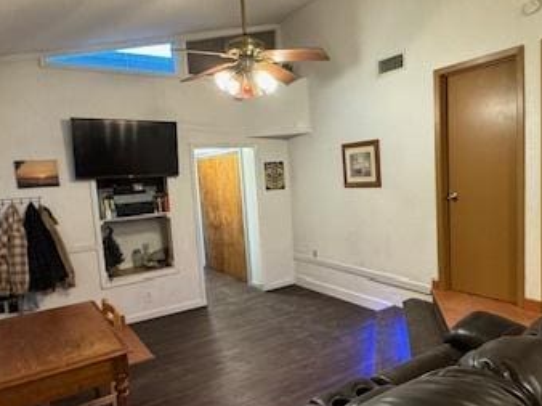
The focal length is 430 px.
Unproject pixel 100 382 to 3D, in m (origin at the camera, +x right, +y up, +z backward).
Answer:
(-0.79, -0.86, -2.10)

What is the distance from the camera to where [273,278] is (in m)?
5.68

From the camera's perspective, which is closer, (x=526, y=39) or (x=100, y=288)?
(x=526, y=39)

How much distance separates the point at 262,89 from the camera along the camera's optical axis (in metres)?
3.14

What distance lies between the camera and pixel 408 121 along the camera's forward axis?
3717mm

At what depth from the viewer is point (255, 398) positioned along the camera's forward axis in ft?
9.43

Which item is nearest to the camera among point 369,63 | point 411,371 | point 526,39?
point 411,371

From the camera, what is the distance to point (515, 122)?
113 inches

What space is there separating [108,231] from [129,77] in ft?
5.53

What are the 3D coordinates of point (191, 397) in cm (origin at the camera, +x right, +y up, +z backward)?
(-53, -135, -300)

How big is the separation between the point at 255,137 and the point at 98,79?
1.82 metres

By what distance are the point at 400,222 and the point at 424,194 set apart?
1.35 ft

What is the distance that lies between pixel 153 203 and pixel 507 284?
12.4 ft

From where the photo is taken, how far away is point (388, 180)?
4.00m

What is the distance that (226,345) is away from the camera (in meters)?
3.88

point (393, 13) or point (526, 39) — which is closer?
point (526, 39)

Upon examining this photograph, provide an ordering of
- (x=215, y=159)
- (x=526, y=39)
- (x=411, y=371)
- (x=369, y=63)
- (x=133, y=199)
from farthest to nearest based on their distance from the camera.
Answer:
(x=215, y=159), (x=133, y=199), (x=369, y=63), (x=526, y=39), (x=411, y=371)

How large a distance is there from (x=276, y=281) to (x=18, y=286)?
2861 mm

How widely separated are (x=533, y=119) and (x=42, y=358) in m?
3.17

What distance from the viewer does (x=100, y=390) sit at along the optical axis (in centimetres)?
317

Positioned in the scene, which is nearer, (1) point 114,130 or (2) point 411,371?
(2) point 411,371

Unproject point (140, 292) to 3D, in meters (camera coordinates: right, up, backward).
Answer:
(-1.40, -1.00, -4.87)

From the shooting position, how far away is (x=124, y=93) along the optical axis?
4.79 m
